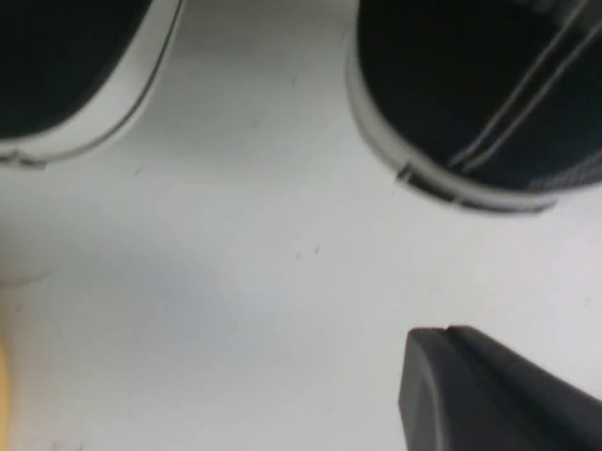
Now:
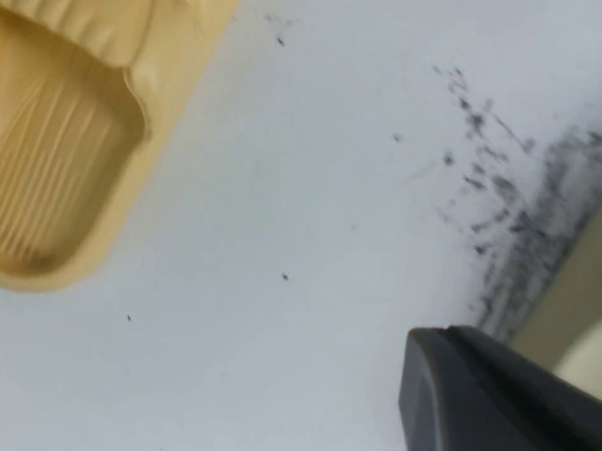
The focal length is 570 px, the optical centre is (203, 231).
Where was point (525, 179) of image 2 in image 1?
out of view
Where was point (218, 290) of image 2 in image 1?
out of view
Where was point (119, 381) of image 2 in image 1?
out of view
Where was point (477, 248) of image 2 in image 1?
out of view
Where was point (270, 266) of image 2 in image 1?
out of view
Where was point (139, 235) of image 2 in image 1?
out of view
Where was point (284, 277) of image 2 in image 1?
out of view
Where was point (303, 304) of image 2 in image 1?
out of view
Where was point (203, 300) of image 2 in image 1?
out of view
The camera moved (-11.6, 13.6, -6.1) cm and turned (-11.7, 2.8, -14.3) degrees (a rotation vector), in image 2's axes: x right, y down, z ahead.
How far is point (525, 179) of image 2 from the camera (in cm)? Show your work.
In image 1: out of view, so can't triangulate
Depth ≈ 28.0 cm
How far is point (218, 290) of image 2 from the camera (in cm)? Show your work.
In image 1: out of view, so can't triangulate
Depth ≈ 30.1 cm
